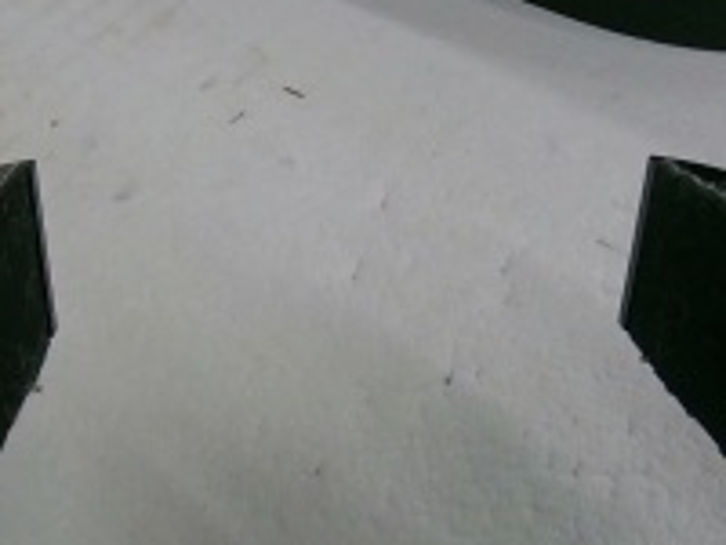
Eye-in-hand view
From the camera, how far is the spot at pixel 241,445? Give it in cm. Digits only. 13.2
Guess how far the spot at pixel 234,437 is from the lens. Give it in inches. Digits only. 5.2
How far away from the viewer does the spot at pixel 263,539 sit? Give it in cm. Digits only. 12.3
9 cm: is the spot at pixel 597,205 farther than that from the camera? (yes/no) yes
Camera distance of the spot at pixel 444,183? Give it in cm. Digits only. 16.7
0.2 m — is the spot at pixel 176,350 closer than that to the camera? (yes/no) yes
